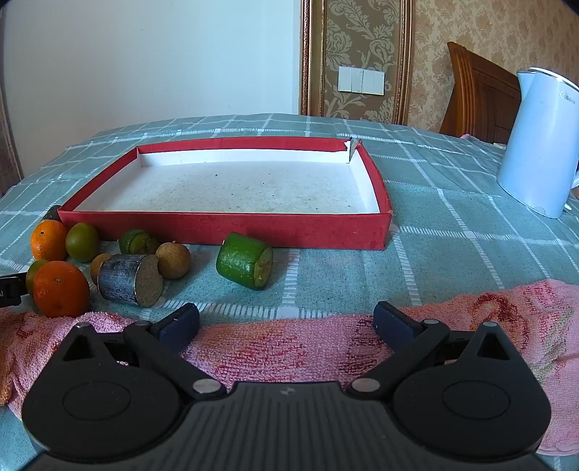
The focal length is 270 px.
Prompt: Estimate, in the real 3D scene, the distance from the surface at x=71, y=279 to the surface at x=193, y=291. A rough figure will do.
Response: I'd say 8 centimeters.

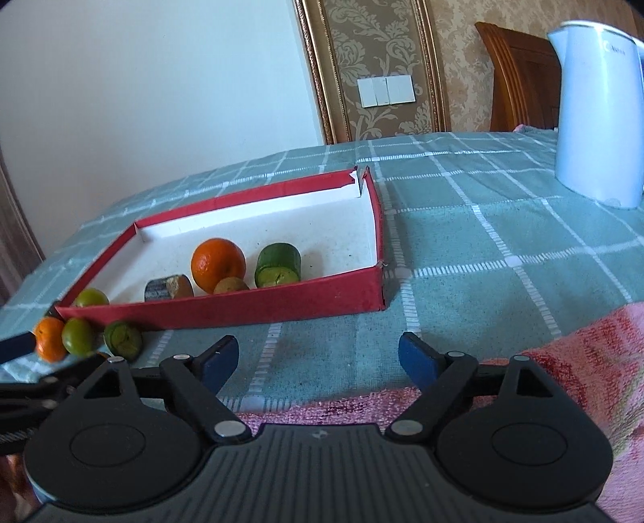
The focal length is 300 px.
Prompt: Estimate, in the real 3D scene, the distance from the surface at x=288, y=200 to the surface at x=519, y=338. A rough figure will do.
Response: I'd say 26 centimeters.

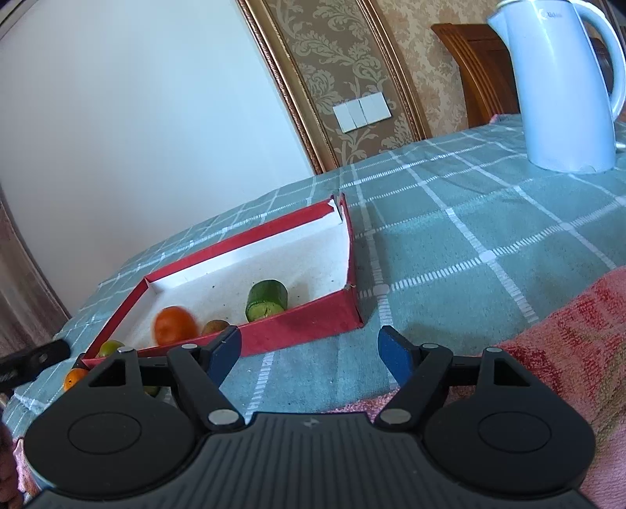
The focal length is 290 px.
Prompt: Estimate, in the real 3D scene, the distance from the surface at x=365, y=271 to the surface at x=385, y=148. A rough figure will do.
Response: I'd say 72 centimeters.

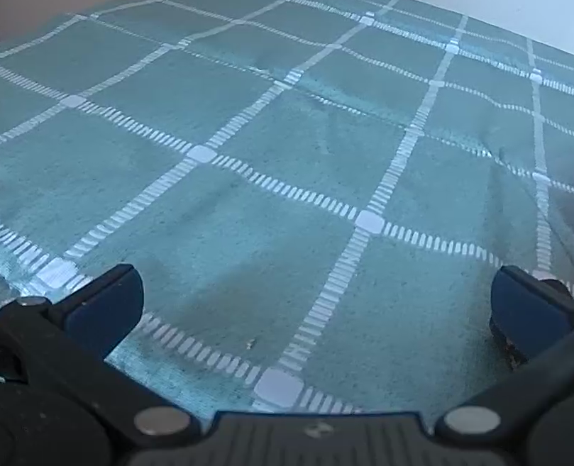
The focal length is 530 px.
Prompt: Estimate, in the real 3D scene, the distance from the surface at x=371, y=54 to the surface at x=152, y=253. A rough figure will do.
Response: I'd say 28 centimeters.

